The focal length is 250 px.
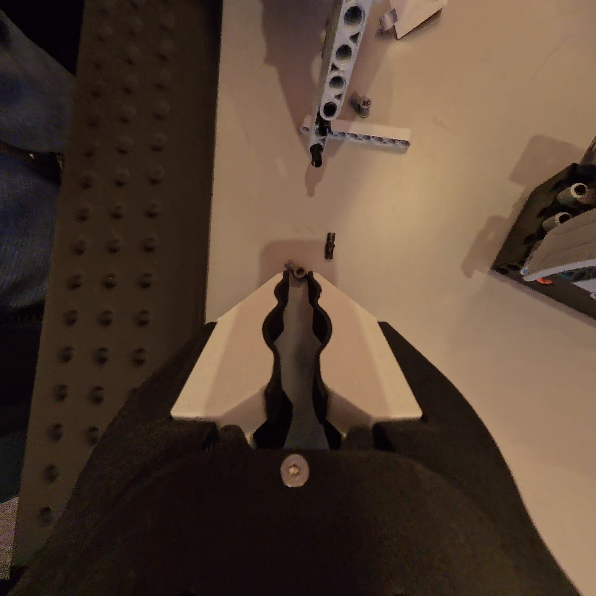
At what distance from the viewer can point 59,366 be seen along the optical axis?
0.476ft

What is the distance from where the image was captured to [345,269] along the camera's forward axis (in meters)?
0.156

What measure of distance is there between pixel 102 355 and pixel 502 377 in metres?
0.225

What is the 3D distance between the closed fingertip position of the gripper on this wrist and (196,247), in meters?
0.066

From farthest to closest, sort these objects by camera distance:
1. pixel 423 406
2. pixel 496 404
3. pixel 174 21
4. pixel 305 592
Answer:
pixel 174 21 → pixel 496 404 → pixel 423 406 → pixel 305 592

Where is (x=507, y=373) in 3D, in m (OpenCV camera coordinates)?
(0.116, 0.042, 0.139)

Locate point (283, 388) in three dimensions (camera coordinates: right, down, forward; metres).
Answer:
(-0.009, 0.054, 0.150)

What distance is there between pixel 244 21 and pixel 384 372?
0.262 meters

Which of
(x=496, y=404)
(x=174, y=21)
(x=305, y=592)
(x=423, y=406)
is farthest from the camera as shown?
(x=174, y=21)

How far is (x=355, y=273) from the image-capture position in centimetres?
15.5

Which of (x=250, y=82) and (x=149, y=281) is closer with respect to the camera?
(x=149, y=281)

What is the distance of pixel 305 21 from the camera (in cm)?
18.1

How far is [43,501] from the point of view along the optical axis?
136 mm

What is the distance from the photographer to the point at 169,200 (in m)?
0.152

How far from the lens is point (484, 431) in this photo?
0.198 ft

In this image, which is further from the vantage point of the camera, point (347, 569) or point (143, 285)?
point (143, 285)

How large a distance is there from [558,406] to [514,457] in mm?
36

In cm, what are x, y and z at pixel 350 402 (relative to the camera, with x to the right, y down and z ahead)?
(1.4, 2.8, 6.6)

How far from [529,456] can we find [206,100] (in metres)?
0.287

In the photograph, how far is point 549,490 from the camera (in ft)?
0.425

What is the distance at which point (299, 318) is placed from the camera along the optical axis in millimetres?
155

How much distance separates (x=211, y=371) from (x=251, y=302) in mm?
36

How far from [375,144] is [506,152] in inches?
3.12

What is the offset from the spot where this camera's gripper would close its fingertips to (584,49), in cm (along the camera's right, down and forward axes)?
(17.9, -14.1, 0.4)

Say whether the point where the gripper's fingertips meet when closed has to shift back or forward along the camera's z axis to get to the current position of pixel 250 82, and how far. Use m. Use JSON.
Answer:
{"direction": "forward", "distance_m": 0.027}

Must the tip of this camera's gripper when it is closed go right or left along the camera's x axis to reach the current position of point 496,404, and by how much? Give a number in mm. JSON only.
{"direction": "right", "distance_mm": 108}

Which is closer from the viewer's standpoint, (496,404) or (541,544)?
(541,544)
